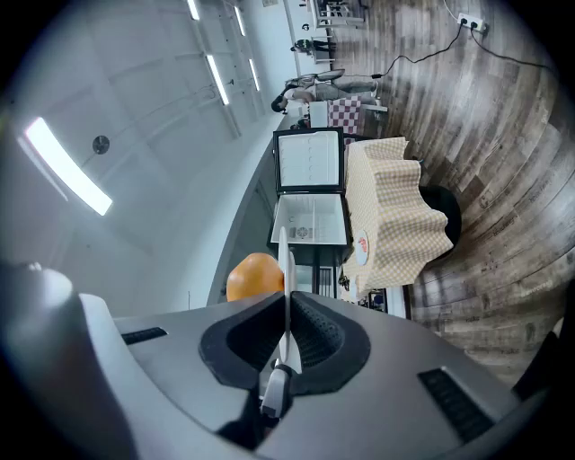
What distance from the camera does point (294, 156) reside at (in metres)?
0.857

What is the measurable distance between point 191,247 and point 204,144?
280.5cm

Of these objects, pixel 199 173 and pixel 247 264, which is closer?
pixel 247 264

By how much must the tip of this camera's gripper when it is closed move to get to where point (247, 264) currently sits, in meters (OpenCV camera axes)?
(-0.035, -0.015, 0.026)

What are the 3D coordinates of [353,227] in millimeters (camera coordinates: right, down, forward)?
(367, 3, 722)

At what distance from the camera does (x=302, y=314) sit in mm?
87

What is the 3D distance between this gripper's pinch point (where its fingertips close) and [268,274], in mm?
27

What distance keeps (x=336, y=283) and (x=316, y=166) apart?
2.910ft

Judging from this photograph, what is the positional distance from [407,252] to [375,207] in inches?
8.36

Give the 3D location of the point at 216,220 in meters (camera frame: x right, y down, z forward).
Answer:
(-1.209, -0.111, 2.111)

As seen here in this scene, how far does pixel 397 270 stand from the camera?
43.1 centimetres

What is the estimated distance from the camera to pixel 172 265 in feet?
5.819

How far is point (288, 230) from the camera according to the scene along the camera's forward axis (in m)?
1.057

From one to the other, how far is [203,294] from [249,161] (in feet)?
9.572

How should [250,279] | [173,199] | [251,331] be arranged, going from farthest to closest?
[173,199] > [250,279] > [251,331]

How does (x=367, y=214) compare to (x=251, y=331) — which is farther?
(x=367, y=214)

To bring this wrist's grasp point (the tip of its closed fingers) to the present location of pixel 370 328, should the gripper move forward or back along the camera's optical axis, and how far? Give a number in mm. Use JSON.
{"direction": "back", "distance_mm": 54}

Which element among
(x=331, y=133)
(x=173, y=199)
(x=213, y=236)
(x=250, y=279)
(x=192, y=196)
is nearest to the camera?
(x=250, y=279)

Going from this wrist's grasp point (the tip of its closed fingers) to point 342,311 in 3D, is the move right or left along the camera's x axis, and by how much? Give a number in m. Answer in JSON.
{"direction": "right", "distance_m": 0.040}

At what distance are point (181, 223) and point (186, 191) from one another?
0.804 m

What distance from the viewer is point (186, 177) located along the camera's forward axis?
2553mm

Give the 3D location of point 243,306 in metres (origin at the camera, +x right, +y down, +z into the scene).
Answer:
(-0.029, 0.050, 0.076)

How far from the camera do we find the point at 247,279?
126mm

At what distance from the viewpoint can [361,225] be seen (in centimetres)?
59.2

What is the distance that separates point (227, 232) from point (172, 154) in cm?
226.1

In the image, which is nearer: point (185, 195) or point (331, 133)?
point (331, 133)

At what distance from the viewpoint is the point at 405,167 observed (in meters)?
0.393
